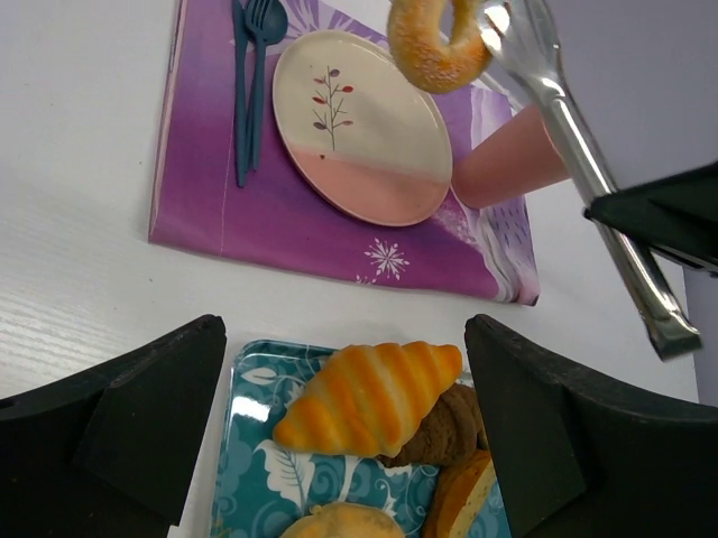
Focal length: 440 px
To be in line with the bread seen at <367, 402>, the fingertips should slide 0.9 cm to the right.
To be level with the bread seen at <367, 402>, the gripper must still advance 3.5 cm.
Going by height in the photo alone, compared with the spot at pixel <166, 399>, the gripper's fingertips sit higher.
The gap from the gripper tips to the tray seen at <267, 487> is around 20.2 cm.
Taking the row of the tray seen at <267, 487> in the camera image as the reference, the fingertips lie above it.
